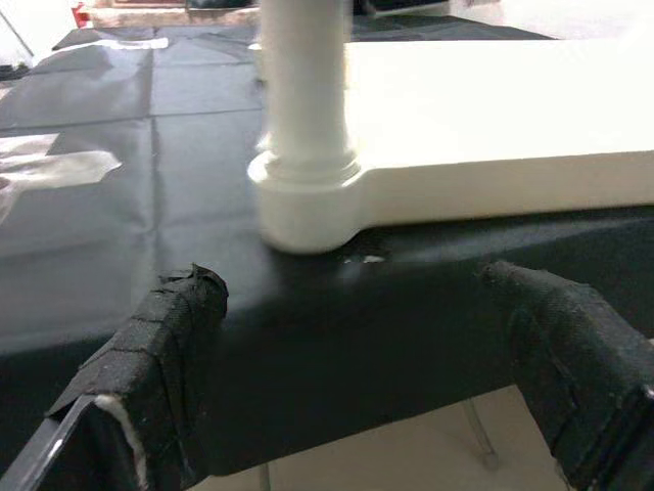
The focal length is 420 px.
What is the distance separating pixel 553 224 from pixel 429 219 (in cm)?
6.6

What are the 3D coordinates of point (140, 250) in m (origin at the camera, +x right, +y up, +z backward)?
(-0.094, -0.001, -0.206)

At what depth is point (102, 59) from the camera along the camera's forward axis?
53.8 cm

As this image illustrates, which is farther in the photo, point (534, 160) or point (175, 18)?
point (175, 18)

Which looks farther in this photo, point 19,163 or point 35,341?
point 19,163

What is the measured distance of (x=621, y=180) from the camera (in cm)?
21.3

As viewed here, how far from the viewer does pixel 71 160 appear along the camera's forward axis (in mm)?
286

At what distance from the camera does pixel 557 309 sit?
0.08m

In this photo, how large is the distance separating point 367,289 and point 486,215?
0.08 metres

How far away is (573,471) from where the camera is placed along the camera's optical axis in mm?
68

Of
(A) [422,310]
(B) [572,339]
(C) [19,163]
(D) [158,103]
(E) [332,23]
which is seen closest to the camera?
(B) [572,339]

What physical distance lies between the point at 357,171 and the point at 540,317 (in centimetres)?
11.9

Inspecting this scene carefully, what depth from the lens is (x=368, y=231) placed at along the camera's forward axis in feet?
0.69

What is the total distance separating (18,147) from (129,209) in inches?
5.45

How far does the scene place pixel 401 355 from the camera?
7.91 inches

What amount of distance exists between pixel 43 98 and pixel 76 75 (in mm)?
94

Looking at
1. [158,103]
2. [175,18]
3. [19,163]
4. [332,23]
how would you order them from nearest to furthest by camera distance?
[332,23]
[19,163]
[158,103]
[175,18]

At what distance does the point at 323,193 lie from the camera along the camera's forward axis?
0.18 m

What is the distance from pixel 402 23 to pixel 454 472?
3.129 feet

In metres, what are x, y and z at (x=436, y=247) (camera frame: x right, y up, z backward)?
(0.053, 0.001, -0.200)

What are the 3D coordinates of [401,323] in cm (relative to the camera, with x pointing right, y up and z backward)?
(3.4, -3.5, -19.3)

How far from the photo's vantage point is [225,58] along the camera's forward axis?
56.5 centimetres

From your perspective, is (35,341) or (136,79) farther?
(136,79)
